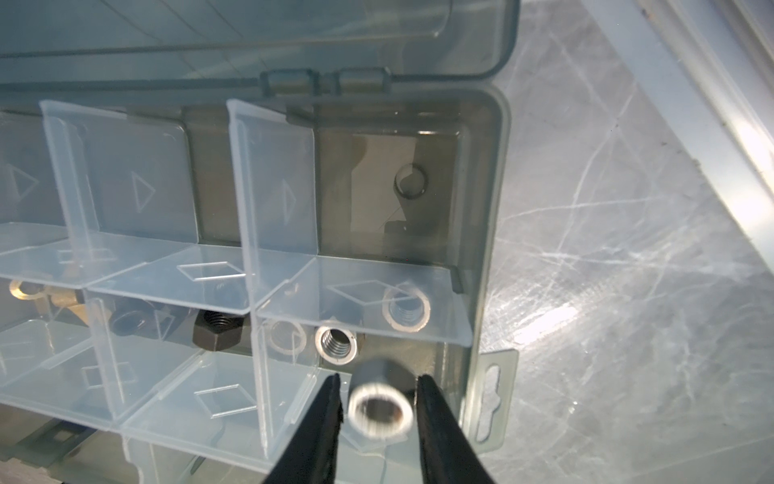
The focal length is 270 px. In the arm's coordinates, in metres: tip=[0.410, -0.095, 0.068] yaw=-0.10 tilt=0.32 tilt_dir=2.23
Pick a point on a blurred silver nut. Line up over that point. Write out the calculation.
Blurred silver nut: pixel (379, 412)
Going straight down, the gripper lands at: (375, 390)
Gap right in the image ≈ 0.001 m
Gap up in the image ≈ -0.005 m
Image right, in the arm's axes = (cos(yaw), sin(yaw)) = (cos(-0.10), sin(-0.10)) = (0.995, -0.100)
Image up, in the arm's axes = (-sin(yaw), cos(yaw)) = (0.100, 0.995)
Move = gap right · image right + gap up · image up = 0.001 · (0.995, -0.100) + (-0.005) · (0.100, 0.995) = (0.000, -0.005) m
Target = tip + move = (0.410, -0.095) + (0.000, -0.005) = (0.410, -0.100) m
Length of the move = √(0.000² + (-0.005)²) = 0.005 m
Lined up before the move (within 0.02 m)? 0.005 < 0.02, so yes
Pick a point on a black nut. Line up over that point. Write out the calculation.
Black nut: pixel (218, 329)
Going straight down, the gripper lands at: (375, 390)
Gap right in the image ≈ -0.092 m
Gap up in the image ≈ -0.007 m (measured parallel to the ground, though from here the point appears above the landing spot)
Image right, in the arm's axes = (cos(yaw), sin(yaw)) = (cos(-0.10), sin(-0.10)) = (0.995, -0.100)
Image up, in the arm's axes = (-sin(yaw), cos(yaw)) = (0.100, 0.995)
Move = gap right · image right + gap up · image up = -0.092 · (0.995, -0.100) + (-0.007) · (0.100, 0.995) = (-0.092, 0.002) m
Target = tip + move = (0.410, -0.095) + (-0.092, 0.002) = (0.318, -0.093) m
Length of the move = √((-0.092)² + 0.002²) = 0.092 m
Lined up before the move (within 0.02 m)? 0.092 ≥ 0.02, so no
